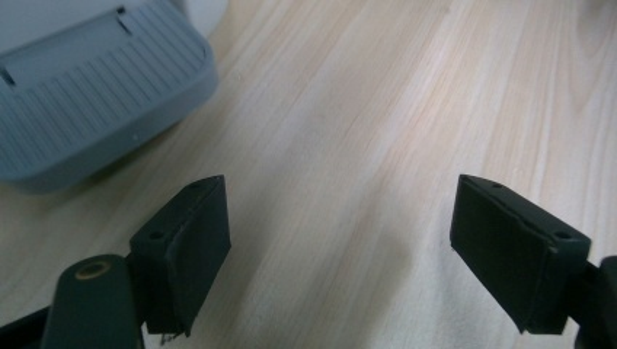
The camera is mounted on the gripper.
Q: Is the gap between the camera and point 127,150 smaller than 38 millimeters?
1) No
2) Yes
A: 1) No
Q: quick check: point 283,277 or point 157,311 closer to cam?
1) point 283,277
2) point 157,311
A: 2) point 157,311
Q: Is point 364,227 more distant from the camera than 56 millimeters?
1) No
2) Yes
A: 2) Yes
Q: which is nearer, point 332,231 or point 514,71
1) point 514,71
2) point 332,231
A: 2) point 332,231
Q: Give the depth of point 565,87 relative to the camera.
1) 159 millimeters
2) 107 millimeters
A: 1) 159 millimeters
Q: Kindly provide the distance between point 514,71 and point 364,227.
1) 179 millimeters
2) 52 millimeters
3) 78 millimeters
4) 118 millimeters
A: 4) 118 millimeters
